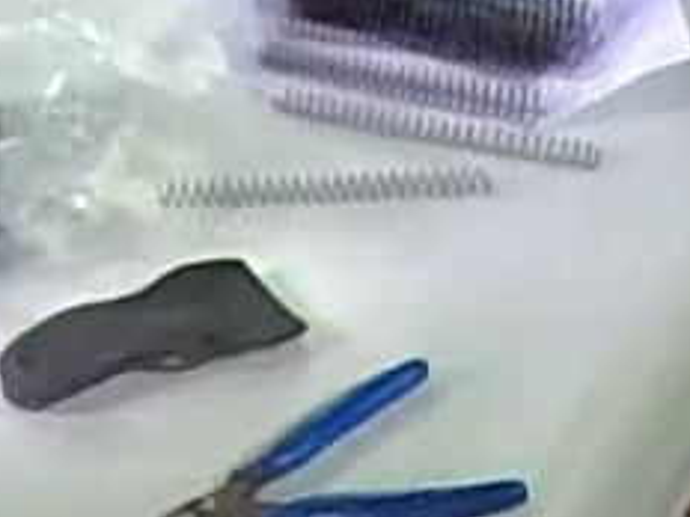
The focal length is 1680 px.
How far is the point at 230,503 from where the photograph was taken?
1.906 ft

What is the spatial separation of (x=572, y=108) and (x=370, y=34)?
0.419 feet

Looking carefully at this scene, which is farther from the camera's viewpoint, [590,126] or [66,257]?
[590,126]

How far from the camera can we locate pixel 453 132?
2.582 ft

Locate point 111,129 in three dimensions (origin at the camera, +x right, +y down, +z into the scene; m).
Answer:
(-0.104, -0.058, 0.749)

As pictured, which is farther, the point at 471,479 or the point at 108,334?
the point at 108,334

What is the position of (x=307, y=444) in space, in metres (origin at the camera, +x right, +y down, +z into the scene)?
(-0.013, 0.067, 0.607)

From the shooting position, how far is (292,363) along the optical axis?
25.85 inches

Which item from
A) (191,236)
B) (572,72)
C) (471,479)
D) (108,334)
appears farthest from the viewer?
(572,72)

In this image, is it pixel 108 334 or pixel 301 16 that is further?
pixel 301 16

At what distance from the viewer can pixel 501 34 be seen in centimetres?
86.5

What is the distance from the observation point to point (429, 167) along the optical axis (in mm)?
762

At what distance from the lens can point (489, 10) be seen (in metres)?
0.876

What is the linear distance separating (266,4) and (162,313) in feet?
0.847

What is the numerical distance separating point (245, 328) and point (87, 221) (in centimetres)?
9.3

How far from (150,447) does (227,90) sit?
0.261 m

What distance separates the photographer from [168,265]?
716 mm

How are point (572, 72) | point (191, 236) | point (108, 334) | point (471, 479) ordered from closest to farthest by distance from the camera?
point (471, 479)
point (108, 334)
point (191, 236)
point (572, 72)

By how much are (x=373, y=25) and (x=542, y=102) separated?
0.379ft

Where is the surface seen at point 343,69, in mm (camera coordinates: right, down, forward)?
(-1, -93, 838)

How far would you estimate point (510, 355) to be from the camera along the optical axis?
65.6cm

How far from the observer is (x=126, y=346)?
2.120 ft

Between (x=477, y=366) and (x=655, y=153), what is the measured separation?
16.8 cm
